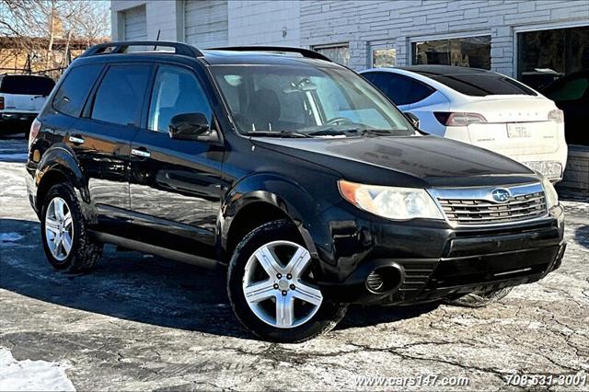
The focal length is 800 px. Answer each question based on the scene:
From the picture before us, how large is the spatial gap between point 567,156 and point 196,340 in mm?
7083

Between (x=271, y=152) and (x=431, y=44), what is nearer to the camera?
(x=271, y=152)

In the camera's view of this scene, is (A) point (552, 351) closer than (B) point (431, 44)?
Yes

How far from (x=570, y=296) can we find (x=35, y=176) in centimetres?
449

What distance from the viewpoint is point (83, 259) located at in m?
6.48

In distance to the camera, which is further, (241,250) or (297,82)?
(297,82)

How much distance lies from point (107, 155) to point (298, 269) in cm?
219

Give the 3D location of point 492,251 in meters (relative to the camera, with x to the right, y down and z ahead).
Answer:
(1.08, 0.30, 4.38)

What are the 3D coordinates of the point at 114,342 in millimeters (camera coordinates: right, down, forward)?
(-1065, 869, 4738)

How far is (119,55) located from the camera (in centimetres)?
643

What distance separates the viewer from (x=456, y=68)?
10.2 metres

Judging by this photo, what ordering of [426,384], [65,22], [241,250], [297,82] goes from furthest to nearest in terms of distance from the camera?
[65,22] > [297,82] > [241,250] > [426,384]

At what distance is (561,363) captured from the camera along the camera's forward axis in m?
4.34

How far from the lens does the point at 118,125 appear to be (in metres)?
6.02

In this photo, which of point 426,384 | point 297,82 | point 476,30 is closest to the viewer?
point 426,384

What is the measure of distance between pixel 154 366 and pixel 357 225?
1333mm

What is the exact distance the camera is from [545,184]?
4895 millimetres

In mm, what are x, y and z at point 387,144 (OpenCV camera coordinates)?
(591, -323, 5062)

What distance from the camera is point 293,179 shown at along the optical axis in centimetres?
453

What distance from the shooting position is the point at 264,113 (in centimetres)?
531

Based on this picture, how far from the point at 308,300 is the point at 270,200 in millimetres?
614

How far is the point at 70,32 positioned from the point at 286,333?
42.2 metres

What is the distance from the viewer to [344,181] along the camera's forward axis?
14.3 feet
